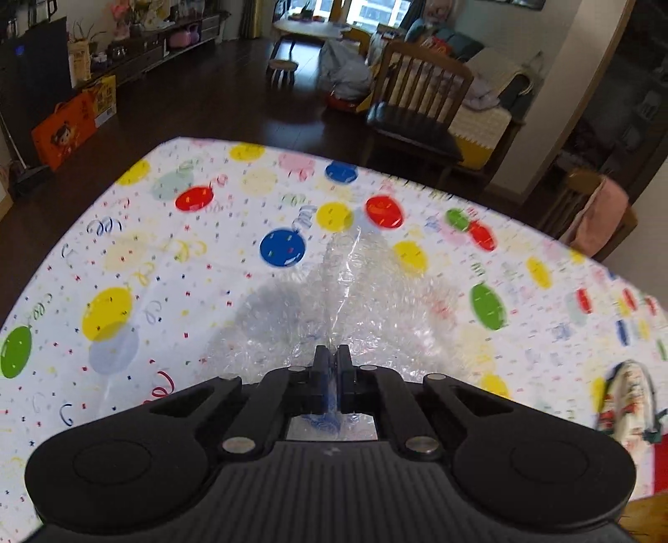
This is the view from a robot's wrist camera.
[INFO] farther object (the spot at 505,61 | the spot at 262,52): The spot at 262,52.
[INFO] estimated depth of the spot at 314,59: 9.2 feet.
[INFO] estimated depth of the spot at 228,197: 0.9 feet.
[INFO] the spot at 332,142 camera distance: 5.8 feet.
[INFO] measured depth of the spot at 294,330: 0.7 feet.
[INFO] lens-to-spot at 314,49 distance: 9.9 feet.
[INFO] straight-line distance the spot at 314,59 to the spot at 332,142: 6.2 feet.
